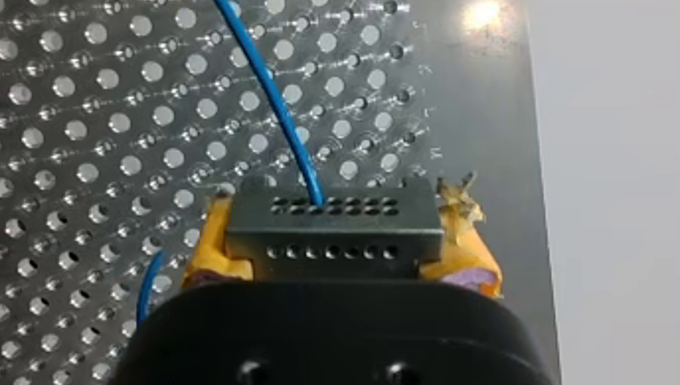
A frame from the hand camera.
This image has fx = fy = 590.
Point (344, 312) appears at a camera distance of 86 mm.
Of point (536, 277) and point (174, 218), the more remote from the camera is point (536, 277).
Point (263, 48) sits 291 mm from the camera.
In this photo, of point (0, 316) and point (257, 245), the one closer to the camera is point (257, 245).
Looking through the camera, point (429, 119) is about 313 mm away.
